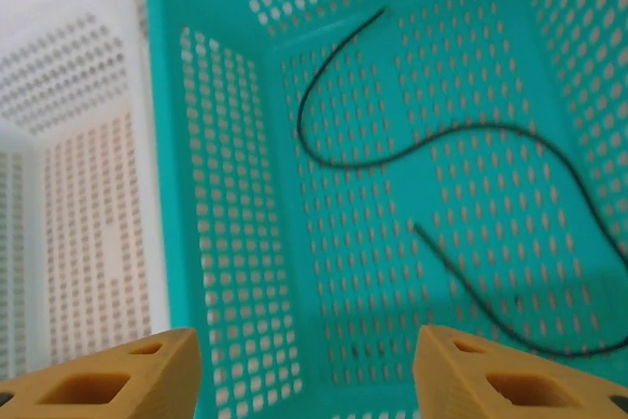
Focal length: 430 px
can u tell if the white basket near (64, 282) is left or right of gripper
A: left B: right
A
How far does the TCP still need to travel forward to reach the level of the teal basket near (305, 281)?
A: 35.8 centimetres B: 17.8 centimetres C: 12.6 centimetres D: 25.3 centimetres
B
Given the gripper's current pointing direction, how far ahead of the fingertips is the white basket near (64, 282)?
A: 6.8 centimetres B: 10.4 centimetres C: 24.6 centimetres D: 16.0 centimetres
C
